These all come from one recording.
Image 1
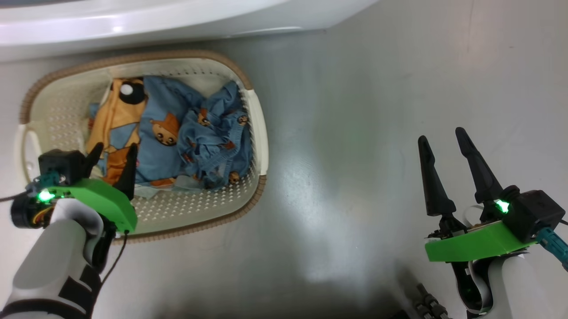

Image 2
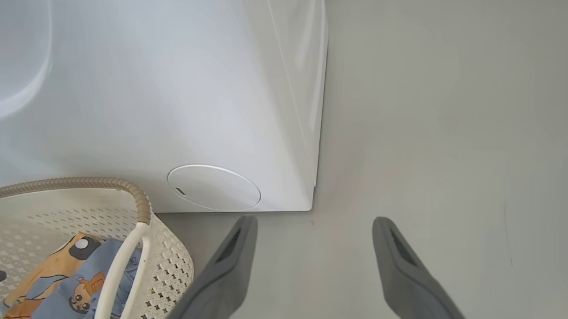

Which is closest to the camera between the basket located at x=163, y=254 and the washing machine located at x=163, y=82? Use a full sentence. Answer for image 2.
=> Of the basket located at x=163, y=254 and the washing machine located at x=163, y=82, the lower depth value goes to the washing machine.
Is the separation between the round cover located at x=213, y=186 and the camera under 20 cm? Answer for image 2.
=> No.
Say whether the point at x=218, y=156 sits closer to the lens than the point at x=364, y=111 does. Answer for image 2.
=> Yes.
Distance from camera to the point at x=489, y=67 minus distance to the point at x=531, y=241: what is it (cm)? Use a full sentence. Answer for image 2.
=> The front-to-back separation from the point at x=531, y=241 back to the point at x=489, y=67 is 18 cm.
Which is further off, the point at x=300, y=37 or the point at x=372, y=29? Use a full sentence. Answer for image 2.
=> Comparing the point at x=372, y=29 and the point at x=300, y=37, the more distant object is the point at x=372, y=29.
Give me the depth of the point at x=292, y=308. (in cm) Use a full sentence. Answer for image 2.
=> The distance between the lens and the point at x=292, y=308 is 35 cm.
